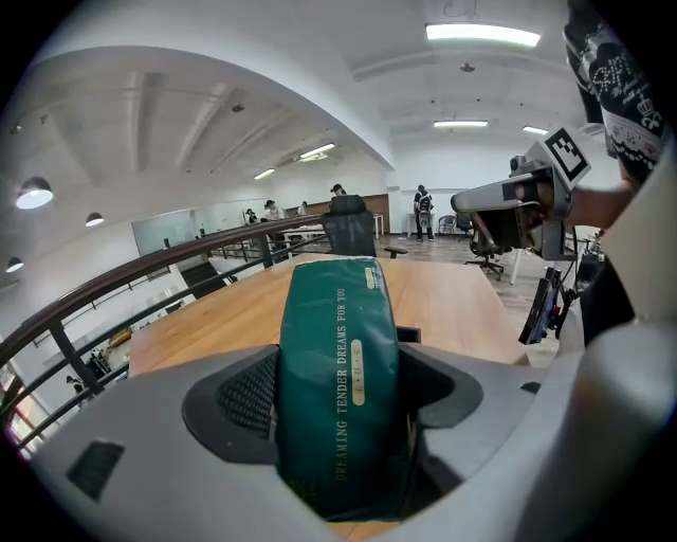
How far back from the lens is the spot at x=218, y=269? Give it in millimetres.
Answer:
4864
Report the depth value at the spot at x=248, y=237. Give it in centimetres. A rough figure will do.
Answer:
94
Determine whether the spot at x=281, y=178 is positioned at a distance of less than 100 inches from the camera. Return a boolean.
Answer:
False
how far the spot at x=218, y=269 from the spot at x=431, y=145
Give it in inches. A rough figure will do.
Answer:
313
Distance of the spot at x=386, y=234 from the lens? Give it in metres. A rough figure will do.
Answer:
5.52
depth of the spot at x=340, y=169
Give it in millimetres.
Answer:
5081
